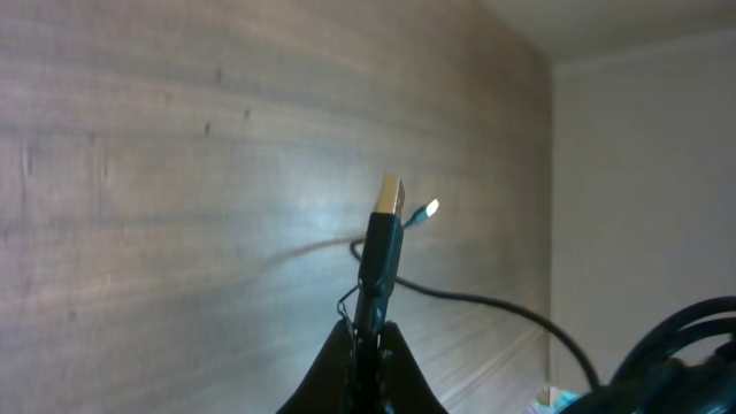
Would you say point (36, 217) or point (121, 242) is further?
point (121, 242)

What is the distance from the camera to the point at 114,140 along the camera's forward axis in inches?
9.36

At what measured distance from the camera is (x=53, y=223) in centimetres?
21.6

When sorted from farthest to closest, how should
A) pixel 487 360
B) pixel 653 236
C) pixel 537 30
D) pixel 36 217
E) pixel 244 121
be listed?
pixel 653 236
pixel 537 30
pixel 487 360
pixel 244 121
pixel 36 217

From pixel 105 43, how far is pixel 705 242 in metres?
0.968

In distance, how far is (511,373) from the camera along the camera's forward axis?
737 mm

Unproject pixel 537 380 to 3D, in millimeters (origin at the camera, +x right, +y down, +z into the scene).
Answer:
(390, 397, 855)

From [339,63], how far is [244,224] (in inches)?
7.56

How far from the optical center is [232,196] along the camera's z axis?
11.74 inches

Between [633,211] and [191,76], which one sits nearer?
[191,76]

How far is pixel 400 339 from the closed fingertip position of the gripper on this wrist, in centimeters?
1.8

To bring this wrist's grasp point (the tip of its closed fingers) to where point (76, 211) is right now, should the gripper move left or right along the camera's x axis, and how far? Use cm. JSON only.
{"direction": "left", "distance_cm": 17.6}

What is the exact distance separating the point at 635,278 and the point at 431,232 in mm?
576

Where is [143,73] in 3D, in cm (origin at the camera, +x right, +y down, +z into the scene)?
(-15.2, -9.1, 24.8)

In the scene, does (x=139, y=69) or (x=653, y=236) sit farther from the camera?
(x=653, y=236)

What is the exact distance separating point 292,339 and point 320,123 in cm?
20.6

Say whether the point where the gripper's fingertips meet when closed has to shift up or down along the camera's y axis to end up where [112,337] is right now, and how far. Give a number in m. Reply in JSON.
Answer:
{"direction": "down", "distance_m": 0.050}

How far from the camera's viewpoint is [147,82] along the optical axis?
25.1 cm

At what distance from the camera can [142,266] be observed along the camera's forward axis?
0.251 m

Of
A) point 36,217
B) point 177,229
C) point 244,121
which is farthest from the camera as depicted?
point 244,121

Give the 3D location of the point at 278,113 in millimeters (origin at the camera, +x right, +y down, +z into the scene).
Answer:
(-79, -84, 329)

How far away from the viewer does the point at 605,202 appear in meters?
0.828

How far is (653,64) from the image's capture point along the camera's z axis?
76.6 cm

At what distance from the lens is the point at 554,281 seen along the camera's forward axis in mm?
906

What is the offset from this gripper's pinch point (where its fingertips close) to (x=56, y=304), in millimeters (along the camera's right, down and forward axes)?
(-183, 23, 122)

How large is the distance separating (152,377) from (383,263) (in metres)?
0.248

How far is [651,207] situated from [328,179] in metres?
0.748
